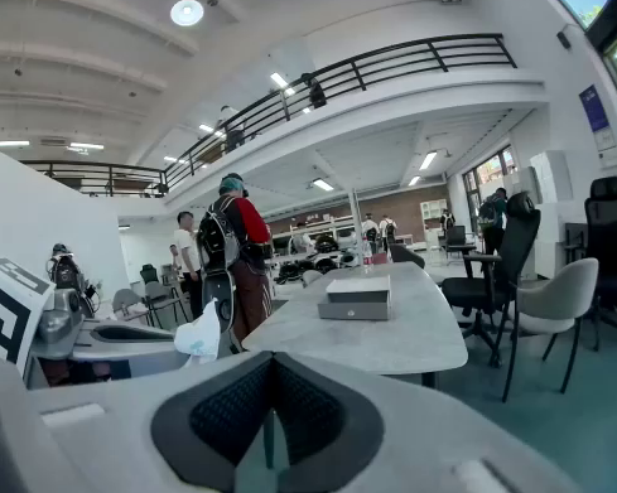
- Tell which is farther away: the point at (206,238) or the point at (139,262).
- The point at (139,262)
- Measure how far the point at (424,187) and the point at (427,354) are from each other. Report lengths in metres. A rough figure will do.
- 5.9 m
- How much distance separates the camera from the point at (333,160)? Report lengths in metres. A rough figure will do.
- 4.0 m
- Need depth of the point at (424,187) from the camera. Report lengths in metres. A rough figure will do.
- 5.0 m
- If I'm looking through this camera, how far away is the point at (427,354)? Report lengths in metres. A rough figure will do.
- 0.4 m
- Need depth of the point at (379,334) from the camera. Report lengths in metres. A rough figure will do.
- 0.5 m
